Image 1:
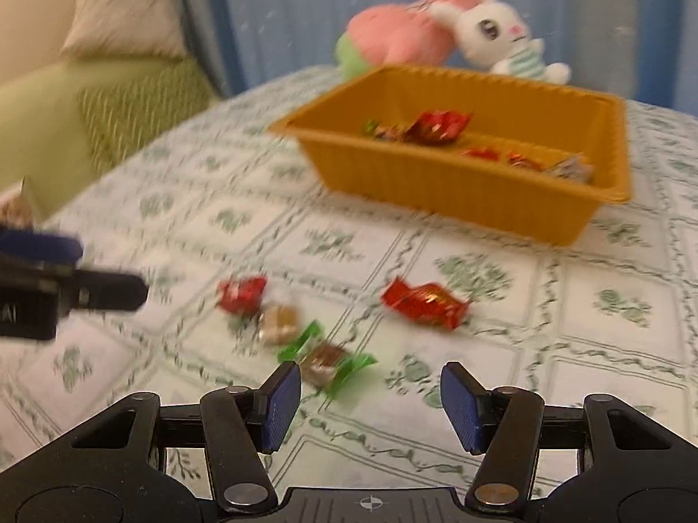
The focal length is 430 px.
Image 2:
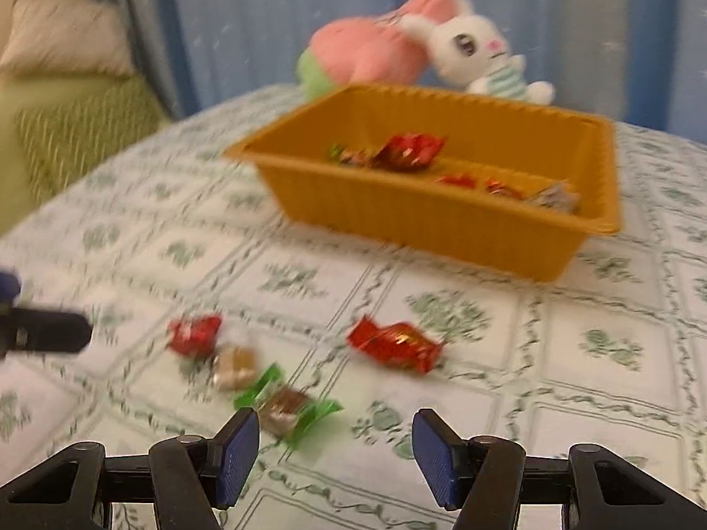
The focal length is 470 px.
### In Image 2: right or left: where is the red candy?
Left.

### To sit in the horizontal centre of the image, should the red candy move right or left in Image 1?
Right.

